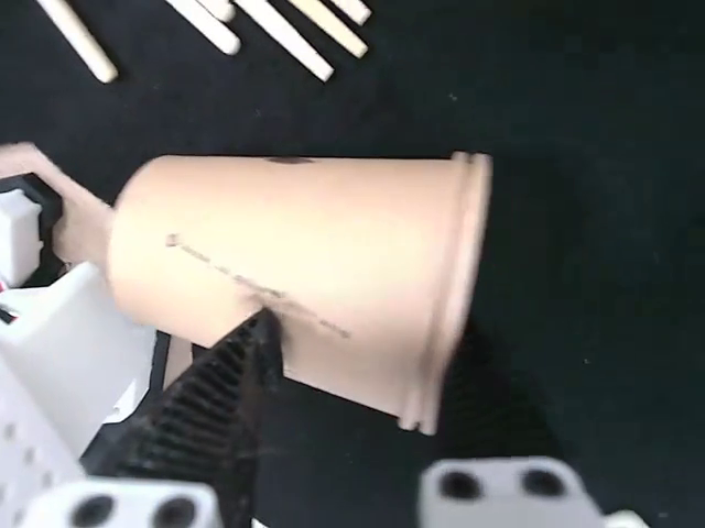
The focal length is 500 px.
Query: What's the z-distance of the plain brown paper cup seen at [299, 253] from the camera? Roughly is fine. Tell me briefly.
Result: 127 mm.
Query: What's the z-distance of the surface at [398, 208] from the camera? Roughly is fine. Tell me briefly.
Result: 121 mm.
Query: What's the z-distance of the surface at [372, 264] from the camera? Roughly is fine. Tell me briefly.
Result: 120 mm.
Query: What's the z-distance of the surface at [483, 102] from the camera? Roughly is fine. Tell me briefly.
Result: 142 mm.
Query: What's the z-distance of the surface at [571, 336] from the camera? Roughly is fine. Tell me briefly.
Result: 177 mm.
